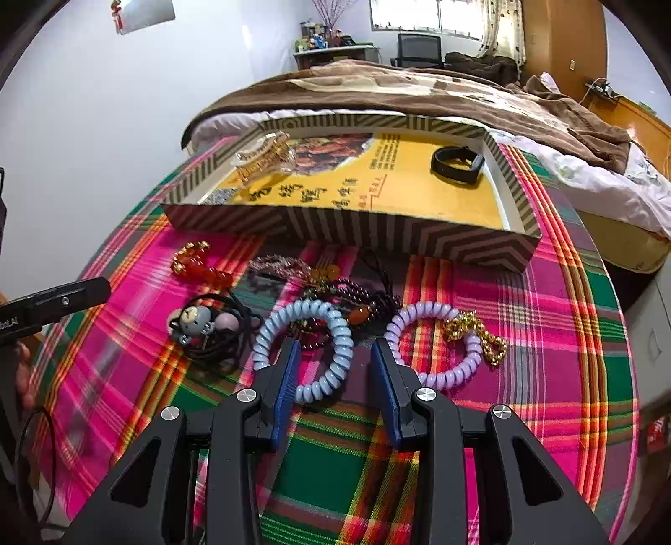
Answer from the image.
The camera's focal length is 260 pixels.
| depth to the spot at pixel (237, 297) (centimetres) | 16.7 |
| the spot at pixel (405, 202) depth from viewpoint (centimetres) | 20.5 |
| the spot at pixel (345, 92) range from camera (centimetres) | 71.7 |
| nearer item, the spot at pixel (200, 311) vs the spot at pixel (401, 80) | spot at pixel (200, 311) |
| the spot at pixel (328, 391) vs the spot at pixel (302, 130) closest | spot at pixel (328, 391) |
